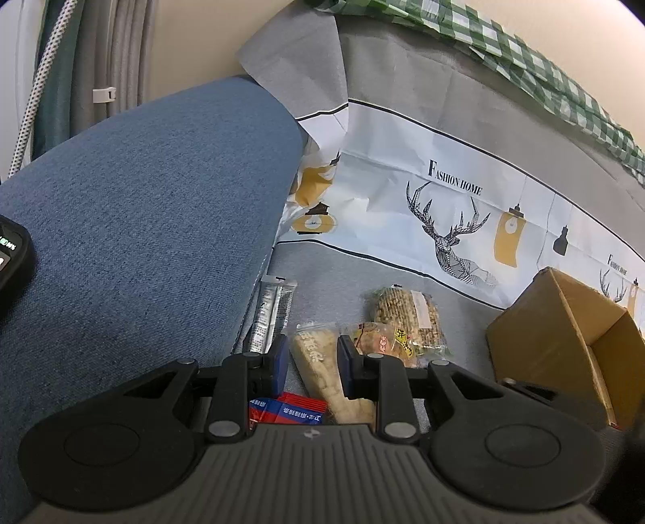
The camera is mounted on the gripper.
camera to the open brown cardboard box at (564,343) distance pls 21.5 centimeters
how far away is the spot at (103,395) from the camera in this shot 6.1 centimeters
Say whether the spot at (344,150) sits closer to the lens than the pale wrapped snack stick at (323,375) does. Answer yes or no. no
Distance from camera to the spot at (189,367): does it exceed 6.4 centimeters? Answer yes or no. yes
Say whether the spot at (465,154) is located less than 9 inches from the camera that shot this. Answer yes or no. no
